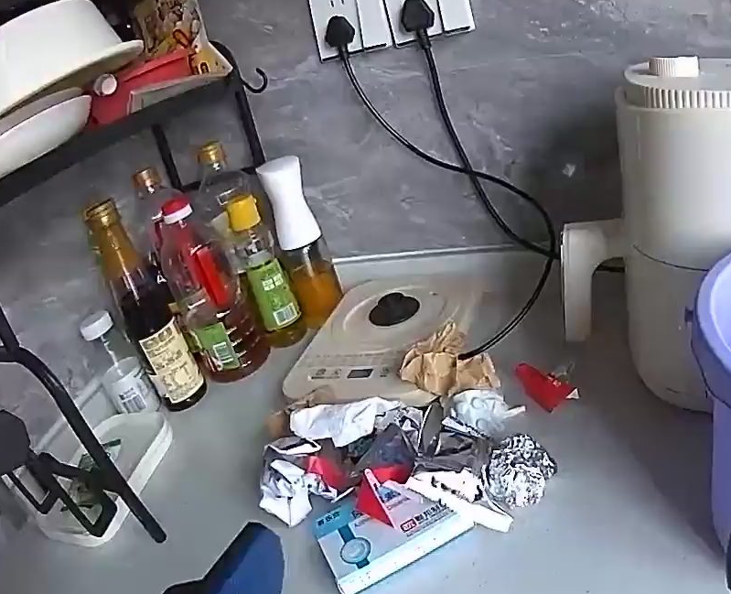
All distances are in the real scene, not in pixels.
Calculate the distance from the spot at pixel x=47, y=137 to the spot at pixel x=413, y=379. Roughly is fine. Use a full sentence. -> The vector from the spot at pixel x=47, y=137 to the spot at pixel x=413, y=379 has a length of 38 centimeters.
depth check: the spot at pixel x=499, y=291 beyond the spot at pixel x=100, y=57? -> yes
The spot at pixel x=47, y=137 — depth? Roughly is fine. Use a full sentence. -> The spot at pixel x=47, y=137 sits 40 centimeters from the camera.
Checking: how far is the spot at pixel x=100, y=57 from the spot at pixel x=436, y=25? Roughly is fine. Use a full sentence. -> The real-world distance between the spot at pixel x=100, y=57 and the spot at pixel x=436, y=25 is approximately 33 centimeters.
